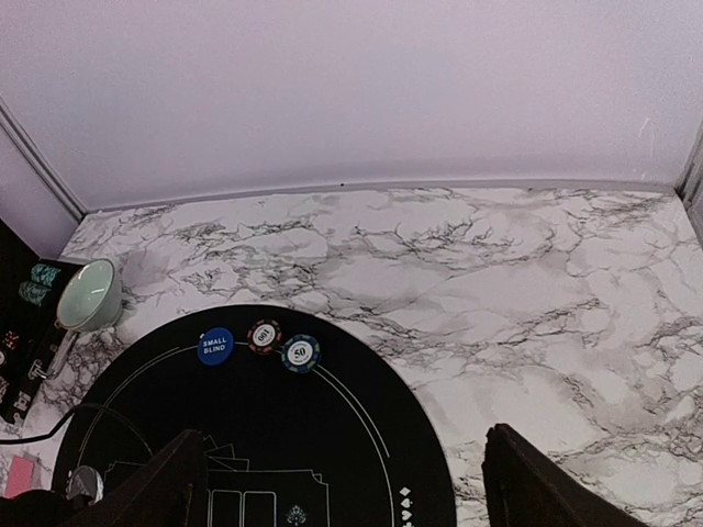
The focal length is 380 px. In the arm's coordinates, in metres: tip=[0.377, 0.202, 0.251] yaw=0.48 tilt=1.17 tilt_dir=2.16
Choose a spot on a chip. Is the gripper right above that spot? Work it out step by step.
Chip: pixel (301, 354)
Going straight down, the gripper lands at: (412, 500)
Error right in the image ≈ -0.097 m
Error up in the image ≈ 0.145 m
Image right, in the arm's axes = (cos(yaw), sin(yaw)) = (cos(0.48), sin(0.48)) = (0.887, 0.462)
Image up, in the arm's axes = (-sin(yaw), cos(yaw)) = (-0.462, 0.887)
Move = error right × image right + error up × image up = -0.097 × (0.887, 0.462) + 0.145 × (-0.462, 0.887) = (-0.153, 0.084) m
Target = tip + move = (0.377, 0.202) + (-0.153, 0.084) = (0.224, 0.286) m
Length of the move = √((-0.153)² + 0.084²) = 0.175 m
Lined up (within 0.02 m)? 0.175 ≥ 0.02, so no
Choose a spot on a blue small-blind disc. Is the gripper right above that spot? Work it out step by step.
Blue small-blind disc: pixel (215, 345)
Going straight down, the gripper lands at: (412, 500)
Error right in the image ≈ -0.209 m
Error up in the image ≈ 0.173 m
Image right, in the arm's axes = (cos(yaw), sin(yaw)) = (cos(0.48), sin(0.48)) = (0.887, 0.462)
Image up, in the arm's axes = (-sin(yaw), cos(yaw)) = (-0.462, 0.887)
Move = error right × image right + error up × image up = -0.209 × (0.887, 0.462) + 0.173 × (-0.462, 0.887) = (-0.265, 0.057) m
Target = tip + move = (0.377, 0.202) + (-0.265, 0.057) = (0.112, 0.259) m
Length of the move = √((-0.265)² + 0.057²) = 0.271 m
Lined up (within 0.02 m)? 0.271 ≥ 0.02, so no
